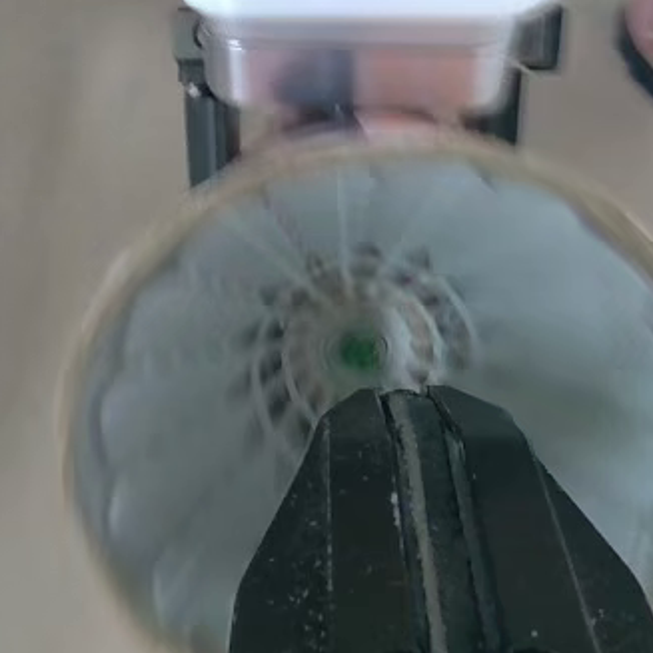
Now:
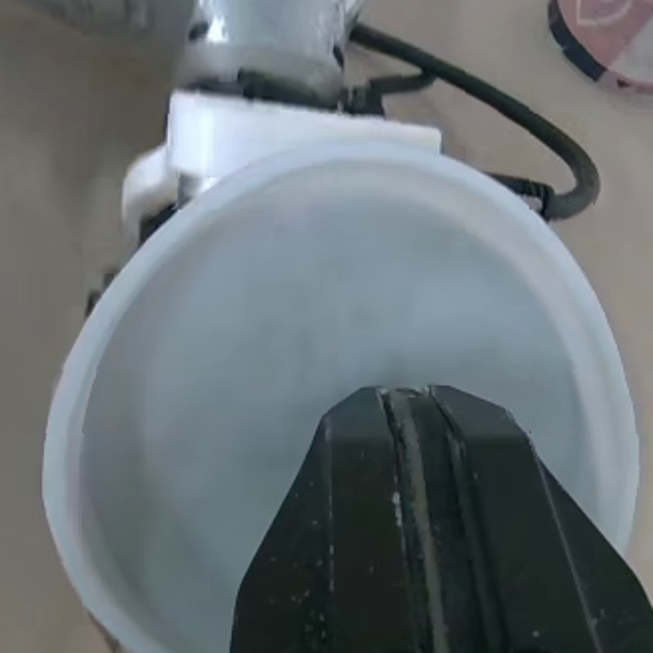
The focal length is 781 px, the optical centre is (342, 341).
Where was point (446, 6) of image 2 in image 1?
hidden
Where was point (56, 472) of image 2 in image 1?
moved
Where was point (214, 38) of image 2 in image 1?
moved
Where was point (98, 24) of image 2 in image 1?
moved
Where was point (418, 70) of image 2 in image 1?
moved
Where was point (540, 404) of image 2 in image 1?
hidden
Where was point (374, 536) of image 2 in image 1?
on the gripper
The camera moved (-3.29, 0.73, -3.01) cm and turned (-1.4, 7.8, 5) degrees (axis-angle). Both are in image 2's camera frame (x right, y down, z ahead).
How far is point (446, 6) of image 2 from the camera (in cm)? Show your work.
Match in image 1: hidden, so can't triangulate
Depth: about 28.4 cm
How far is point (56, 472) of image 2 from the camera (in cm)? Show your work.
Match in image 1: it moved, so can't triangulate
Depth: about 8.8 cm
